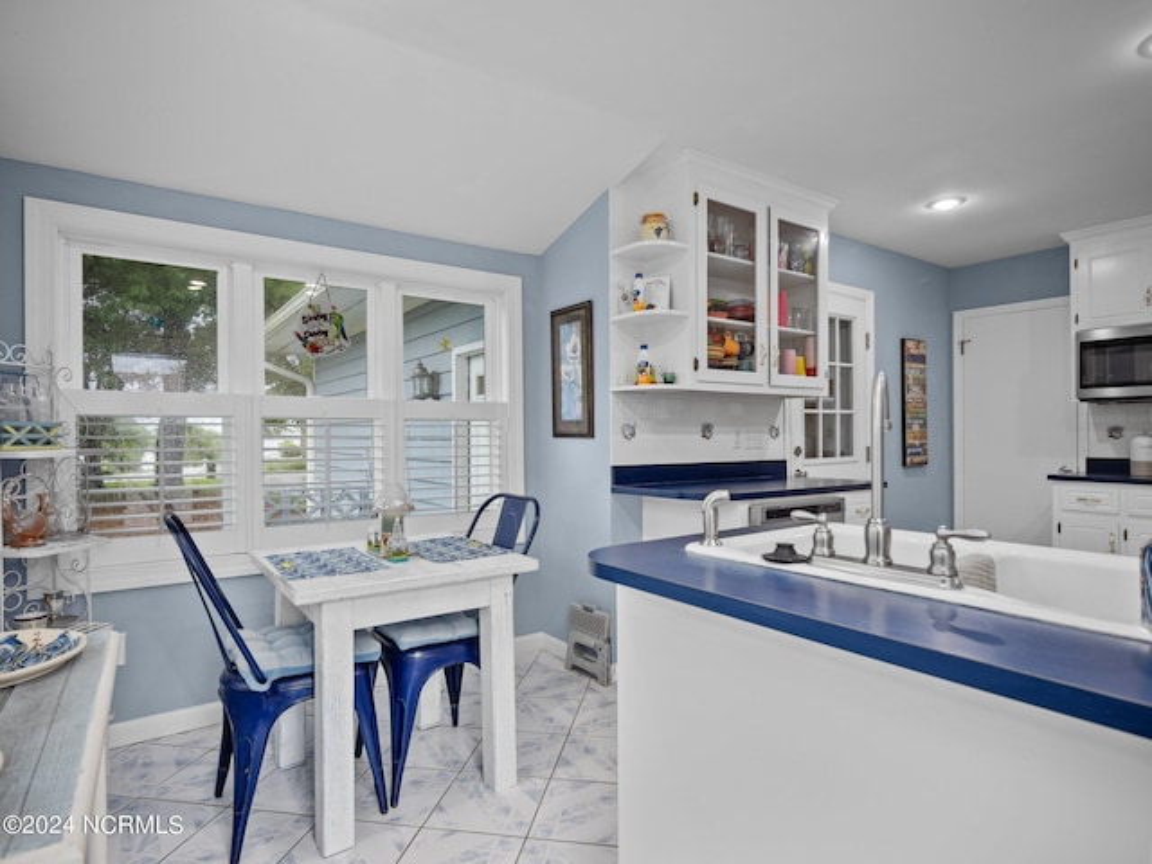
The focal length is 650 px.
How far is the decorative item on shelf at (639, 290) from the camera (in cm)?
311.9
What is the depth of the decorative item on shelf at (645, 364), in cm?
315.0
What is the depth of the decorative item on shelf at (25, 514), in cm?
217.0
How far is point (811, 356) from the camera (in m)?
3.584
